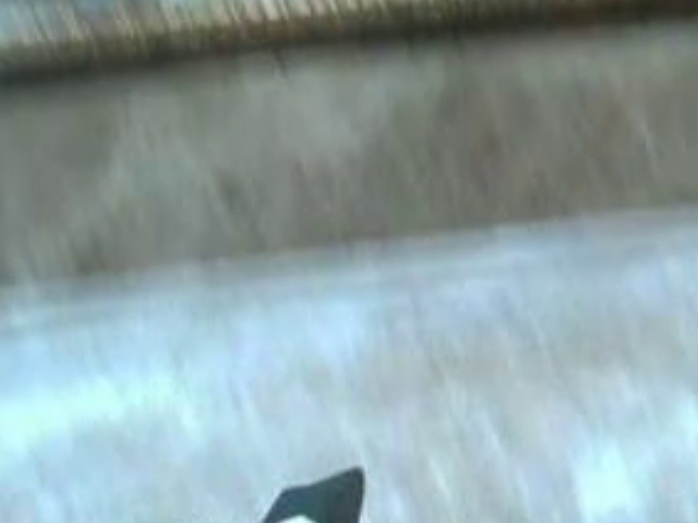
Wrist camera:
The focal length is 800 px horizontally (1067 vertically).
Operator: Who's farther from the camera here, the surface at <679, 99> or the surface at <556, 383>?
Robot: the surface at <679, 99>
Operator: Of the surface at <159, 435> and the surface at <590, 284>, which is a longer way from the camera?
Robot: the surface at <590, 284>
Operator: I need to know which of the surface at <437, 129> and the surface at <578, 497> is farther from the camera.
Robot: the surface at <437, 129>
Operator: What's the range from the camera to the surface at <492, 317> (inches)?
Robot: around 19.3 inches
